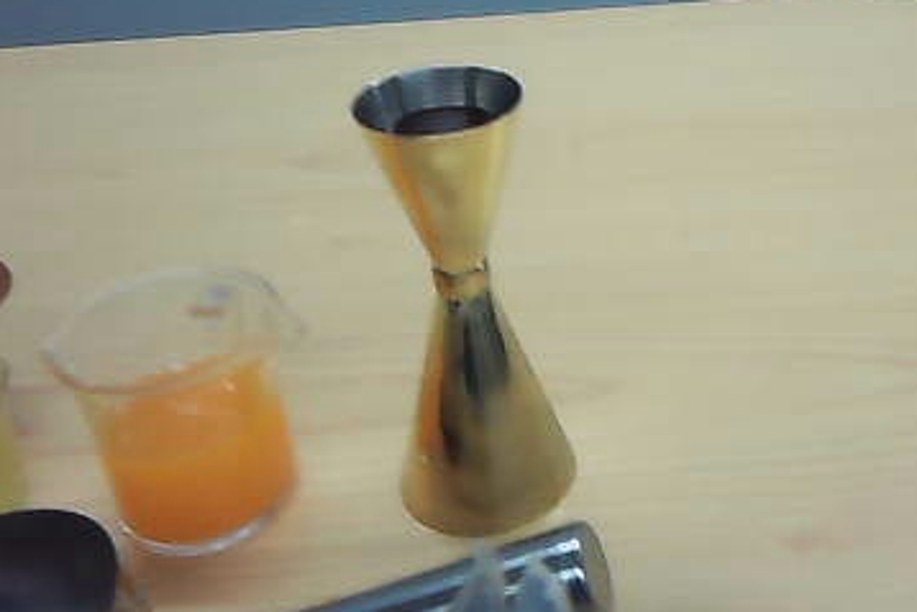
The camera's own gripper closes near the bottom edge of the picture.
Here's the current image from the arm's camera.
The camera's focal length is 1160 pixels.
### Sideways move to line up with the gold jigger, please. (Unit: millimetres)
32 to the left

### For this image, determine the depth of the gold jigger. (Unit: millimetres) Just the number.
330

